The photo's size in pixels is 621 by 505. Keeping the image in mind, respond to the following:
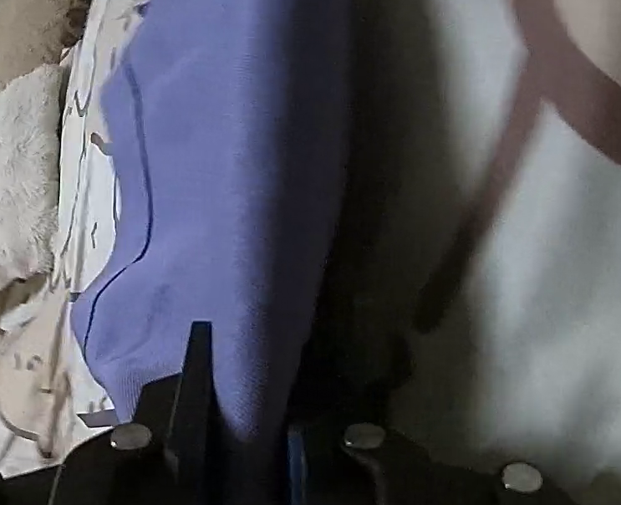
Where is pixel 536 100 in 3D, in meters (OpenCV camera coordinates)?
(0.049, -0.031, 0.099)

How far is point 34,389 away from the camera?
63.7 cm

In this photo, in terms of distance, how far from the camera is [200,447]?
82 mm

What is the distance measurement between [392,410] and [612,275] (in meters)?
0.067

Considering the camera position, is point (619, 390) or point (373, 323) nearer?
point (619, 390)

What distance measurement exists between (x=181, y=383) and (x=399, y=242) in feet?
0.220

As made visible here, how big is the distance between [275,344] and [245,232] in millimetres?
22

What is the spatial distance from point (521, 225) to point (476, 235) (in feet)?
0.042

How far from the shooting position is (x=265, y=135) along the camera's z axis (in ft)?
0.335

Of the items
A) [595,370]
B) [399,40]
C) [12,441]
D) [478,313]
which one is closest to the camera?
[595,370]

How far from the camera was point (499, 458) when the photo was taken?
0.330ft

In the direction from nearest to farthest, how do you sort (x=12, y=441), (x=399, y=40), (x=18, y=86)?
(x=399, y=40)
(x=12, y=441)
(x=18, y=86)

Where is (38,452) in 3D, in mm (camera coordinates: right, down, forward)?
(-371, 294, 615)

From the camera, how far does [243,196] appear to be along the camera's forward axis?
10.1 centimetres

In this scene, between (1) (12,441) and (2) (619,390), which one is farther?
(1) (12,441)

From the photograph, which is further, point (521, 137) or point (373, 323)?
point (373, 323)

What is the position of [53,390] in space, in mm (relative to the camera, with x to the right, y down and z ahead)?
(-345, 197, 627)

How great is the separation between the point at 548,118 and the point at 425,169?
37 mm

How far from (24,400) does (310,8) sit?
2.363 feet

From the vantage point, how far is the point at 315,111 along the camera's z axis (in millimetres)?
107

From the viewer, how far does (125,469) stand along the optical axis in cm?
7.5

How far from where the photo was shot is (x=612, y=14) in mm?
82

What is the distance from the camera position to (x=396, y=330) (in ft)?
0.433
